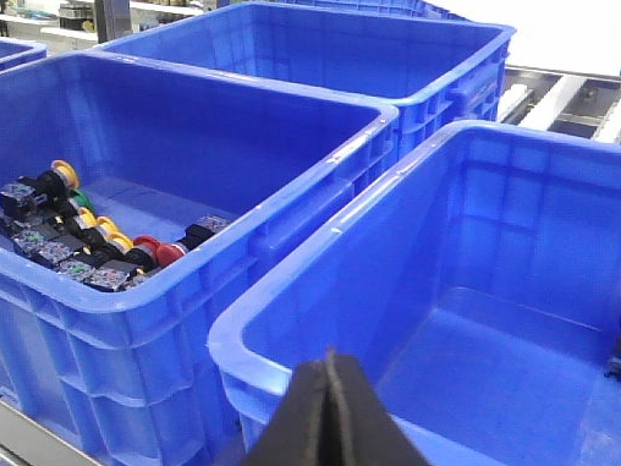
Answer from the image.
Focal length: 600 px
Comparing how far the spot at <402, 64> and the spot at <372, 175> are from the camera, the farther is the spot at <402, 64>.
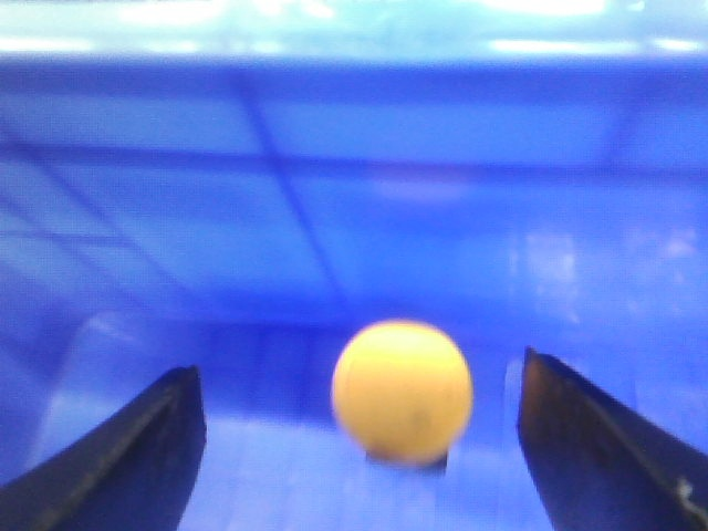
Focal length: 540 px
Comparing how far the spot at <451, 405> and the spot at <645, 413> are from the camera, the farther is the spot at <645, 413>.
